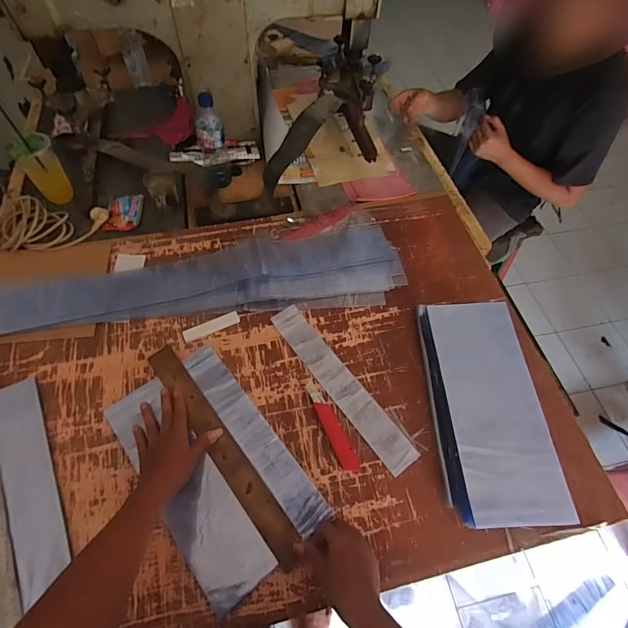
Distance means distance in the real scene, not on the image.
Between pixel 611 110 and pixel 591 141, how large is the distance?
8.6 cm

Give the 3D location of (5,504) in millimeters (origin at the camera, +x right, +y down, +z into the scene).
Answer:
(-488, 301, 598)

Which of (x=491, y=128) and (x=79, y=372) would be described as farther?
(x=491, y=128)

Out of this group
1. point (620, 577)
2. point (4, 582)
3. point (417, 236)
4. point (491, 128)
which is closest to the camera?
point (4, 582)

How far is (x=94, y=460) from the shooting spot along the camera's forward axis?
645 millimetres

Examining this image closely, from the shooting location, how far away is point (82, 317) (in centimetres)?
77.8

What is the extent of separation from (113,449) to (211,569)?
0.260 m

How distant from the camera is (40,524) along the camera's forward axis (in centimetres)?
59.0

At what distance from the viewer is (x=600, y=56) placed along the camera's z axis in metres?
0.944

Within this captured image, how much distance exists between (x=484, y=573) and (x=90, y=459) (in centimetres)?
134.5

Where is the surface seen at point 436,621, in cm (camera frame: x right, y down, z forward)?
(40.3, 101.5, 124.7)

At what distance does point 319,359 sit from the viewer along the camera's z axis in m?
0.752

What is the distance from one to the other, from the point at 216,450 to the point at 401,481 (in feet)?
1.056

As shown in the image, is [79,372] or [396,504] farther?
[79,372]

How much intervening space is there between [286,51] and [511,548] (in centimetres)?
163.1

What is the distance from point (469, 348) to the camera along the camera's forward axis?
0.677 m

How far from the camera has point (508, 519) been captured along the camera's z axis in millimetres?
572

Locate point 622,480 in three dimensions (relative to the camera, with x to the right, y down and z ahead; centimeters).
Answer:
(106.7, 57.3, 130.5)

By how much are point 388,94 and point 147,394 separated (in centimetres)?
126.8

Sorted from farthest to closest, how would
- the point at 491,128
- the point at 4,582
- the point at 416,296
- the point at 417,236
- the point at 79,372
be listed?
the point at 491,128, the point at 417,236, the point at 416,296, the point at 79,372, the point at 4,582

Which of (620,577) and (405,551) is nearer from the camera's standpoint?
(405,551)

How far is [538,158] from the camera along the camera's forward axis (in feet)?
3.948

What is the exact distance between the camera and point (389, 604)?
127.9cm
